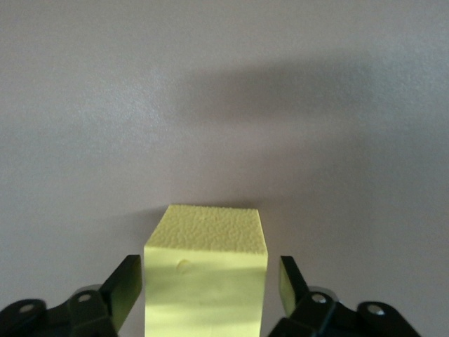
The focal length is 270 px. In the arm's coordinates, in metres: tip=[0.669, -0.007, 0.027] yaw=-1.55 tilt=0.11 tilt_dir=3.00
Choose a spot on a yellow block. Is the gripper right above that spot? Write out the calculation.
Yellow block: at (206, 256)
Going straight down, the gripper lands at: (209, 274)
Gap right in the picture ≈ 0.002 m
Gap up in the picture ≈ 0.028 m
Picture right, in the arm's axes = (cos(yaw), sin(yaw)) = (cos(-1.55), sin(-1.55)) = (0.021, -1.000)
Picture up, in the arm's axes = (-sin(yaw), cos(yaw)) = (1.000, 0.021)
Move = gap right × picture right + gap up × picture up = 0.002 × (0.021, -1.000) + 0.028 × (1.000, 0.021) = (0.028, -0.001) m
Target = tip + move = (0.669, -0.007) + (0.028, -0.001) = (0.697, -0.008) m
Length of the move = √(0.028² + (-0.001)²) = 0.028 m
Lined up (within 0.02 m)? 0.028 ≥ 0.02, so no
